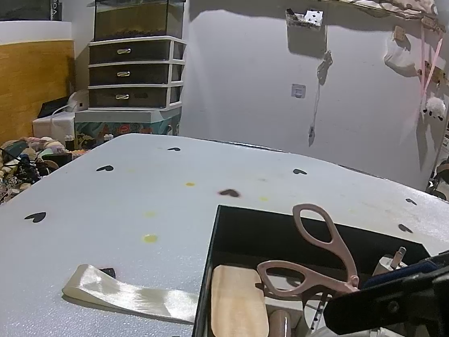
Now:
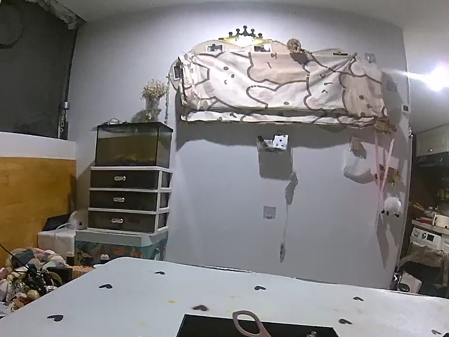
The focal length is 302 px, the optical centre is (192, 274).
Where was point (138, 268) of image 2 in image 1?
[147, 145]
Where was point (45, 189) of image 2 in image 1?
[38, 73]
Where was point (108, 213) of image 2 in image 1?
[111, 90]
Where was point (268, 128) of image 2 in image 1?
[299, 2]
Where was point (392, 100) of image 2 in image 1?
[442, 2]
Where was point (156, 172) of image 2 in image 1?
[166, 42]
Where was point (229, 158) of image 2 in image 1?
[253, 30]
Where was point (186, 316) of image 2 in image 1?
[221, 208]
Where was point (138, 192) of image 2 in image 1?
[145, 64]
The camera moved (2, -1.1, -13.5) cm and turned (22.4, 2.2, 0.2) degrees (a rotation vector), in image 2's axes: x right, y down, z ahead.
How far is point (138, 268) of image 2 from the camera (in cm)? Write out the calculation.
Match in image 1: (147, 145)
Lens distortion: too large to triangulate
Estimated depth ≈ 77.4 cm
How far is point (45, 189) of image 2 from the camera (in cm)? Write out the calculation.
Match in image 1: (38, 73)
Lens distortion: too large to triangulate
Estimated depth ≈ 125.7 cm
